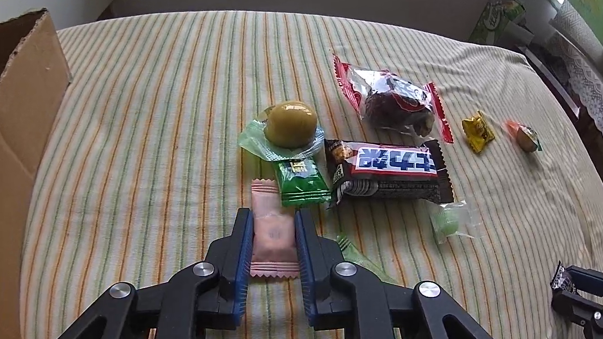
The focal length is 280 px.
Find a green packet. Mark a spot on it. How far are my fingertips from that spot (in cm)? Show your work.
Where the fingertips would meet: pixel (273, 217), depth ~ 13.1 cm
Green packet: pixel (302, 182), depth ~ 13.2 cm
Ahead = object depth - fingertip depth = 13.2 - 13.1 = 0.1 cm
Right of the fingertips ~ 1.4 cm
Down from the fingertips ~ -1.7 cm
Total distance = sqrt(ahead**2 + right**2 + down**2) = sqrt(0.1**2 + 1.4**2 + (-1.7)**2) = 2.2 cm
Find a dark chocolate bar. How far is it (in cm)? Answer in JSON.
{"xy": [391, 175], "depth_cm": 12.7}
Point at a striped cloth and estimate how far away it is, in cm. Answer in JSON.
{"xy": [145, 162], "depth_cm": 13.7}
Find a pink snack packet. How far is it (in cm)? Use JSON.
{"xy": [274, 238], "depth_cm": 11.8}
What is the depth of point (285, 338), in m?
0.092
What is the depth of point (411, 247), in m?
0.124
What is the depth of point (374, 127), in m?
0.171
